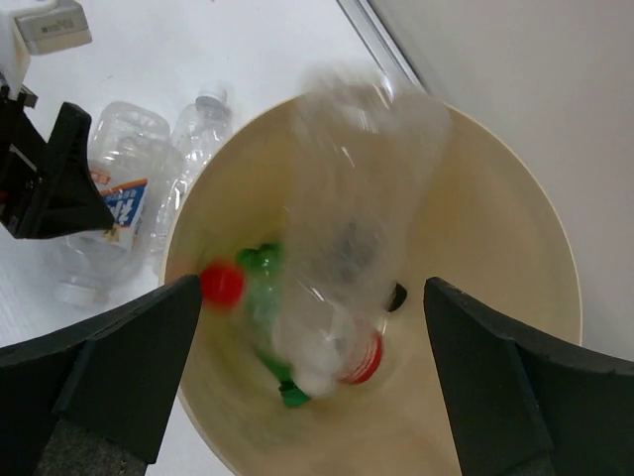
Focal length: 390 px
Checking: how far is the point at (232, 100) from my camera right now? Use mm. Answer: 465 millimeters
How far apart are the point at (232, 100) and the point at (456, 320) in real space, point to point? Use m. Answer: 0.427 meters
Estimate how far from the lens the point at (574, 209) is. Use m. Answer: 0.424 meters
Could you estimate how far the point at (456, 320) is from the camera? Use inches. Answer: 4.4 inches
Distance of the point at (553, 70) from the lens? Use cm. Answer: 36.9 centimeters
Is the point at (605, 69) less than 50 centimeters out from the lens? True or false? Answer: True
